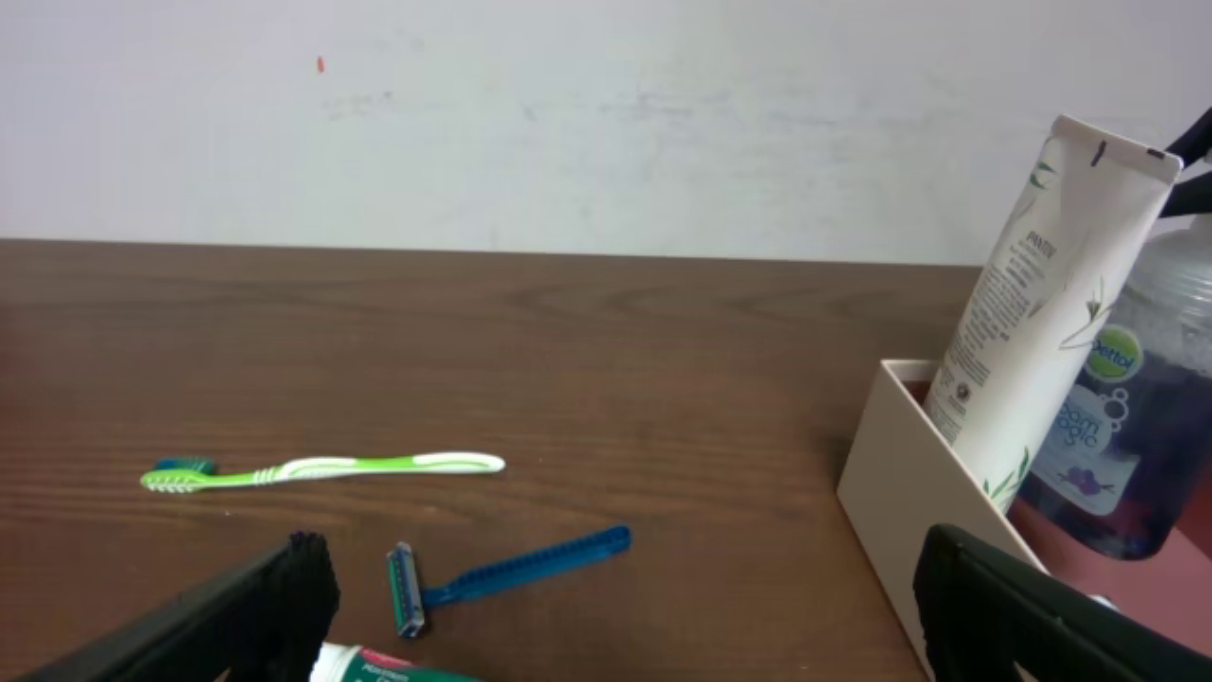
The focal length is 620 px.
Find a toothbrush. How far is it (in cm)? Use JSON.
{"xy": [182, 474], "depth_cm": 33.0}
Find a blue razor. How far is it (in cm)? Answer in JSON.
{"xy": [499, 576], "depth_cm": 28.9}
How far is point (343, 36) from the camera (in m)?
0.51
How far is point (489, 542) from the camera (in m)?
0.31
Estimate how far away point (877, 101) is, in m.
0.56
